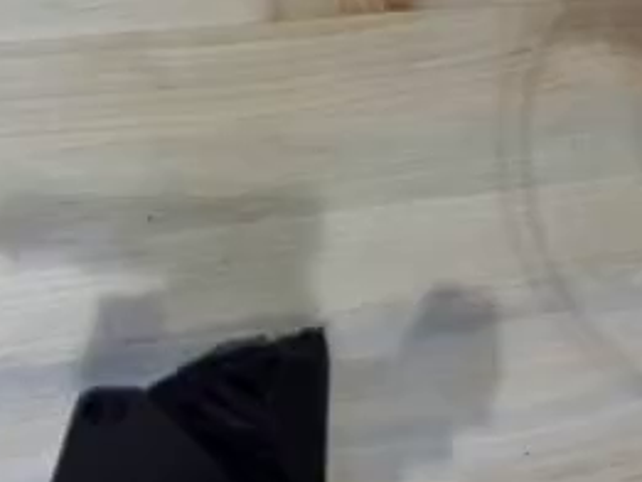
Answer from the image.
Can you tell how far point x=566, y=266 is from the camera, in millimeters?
It's 455 millimeters away.

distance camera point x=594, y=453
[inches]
18.0 inches or so.

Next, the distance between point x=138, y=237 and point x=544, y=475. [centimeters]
Around 23.5 centimeters, point to point.

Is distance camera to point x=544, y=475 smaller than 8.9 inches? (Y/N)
N

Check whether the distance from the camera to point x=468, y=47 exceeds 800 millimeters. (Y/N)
N

